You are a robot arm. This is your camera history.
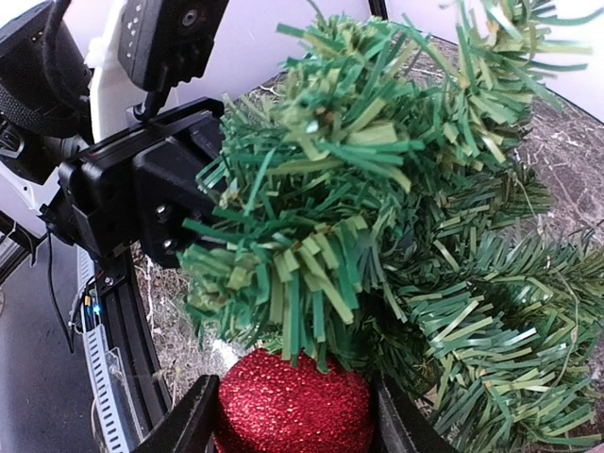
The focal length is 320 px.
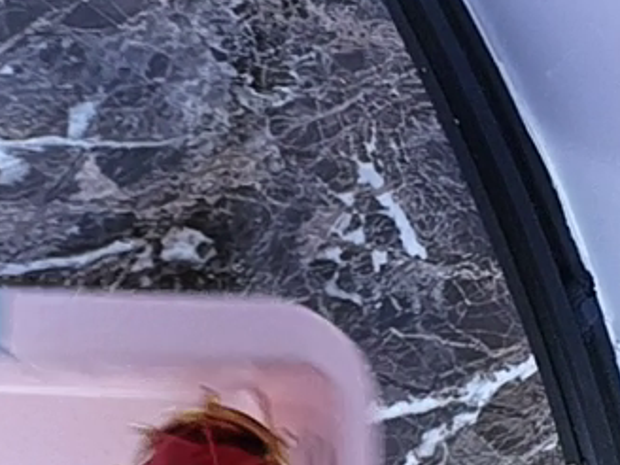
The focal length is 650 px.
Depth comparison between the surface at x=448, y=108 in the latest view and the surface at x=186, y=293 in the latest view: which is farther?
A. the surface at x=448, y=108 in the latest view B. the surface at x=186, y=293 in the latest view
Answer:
A. the surface at x=448, y=108 in the latest view
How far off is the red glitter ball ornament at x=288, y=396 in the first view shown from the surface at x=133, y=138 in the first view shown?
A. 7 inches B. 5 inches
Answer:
B. 5 inches
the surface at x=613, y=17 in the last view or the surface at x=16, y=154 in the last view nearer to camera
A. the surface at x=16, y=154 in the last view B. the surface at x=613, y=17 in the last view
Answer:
A. the surface at x=16, y=154 in the last view
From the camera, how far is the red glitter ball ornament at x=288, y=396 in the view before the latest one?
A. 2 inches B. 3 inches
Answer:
B. 3 inches
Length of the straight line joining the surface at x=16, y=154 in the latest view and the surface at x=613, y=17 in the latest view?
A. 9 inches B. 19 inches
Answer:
A. 9 inches
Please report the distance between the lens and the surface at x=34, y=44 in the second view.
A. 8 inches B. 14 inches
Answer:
A. 8 inches
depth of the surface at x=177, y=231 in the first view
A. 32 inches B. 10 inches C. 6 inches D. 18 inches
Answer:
C. 6 inches
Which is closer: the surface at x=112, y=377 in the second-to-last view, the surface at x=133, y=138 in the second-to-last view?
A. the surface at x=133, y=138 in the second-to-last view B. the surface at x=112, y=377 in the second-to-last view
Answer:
A. the surface at x=133, y=138 in the second-to-last view
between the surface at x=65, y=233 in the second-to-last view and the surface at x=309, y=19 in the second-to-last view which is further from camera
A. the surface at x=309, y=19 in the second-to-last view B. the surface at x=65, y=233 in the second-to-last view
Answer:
A. the surface at x=309, y=19 in the second-to-last view
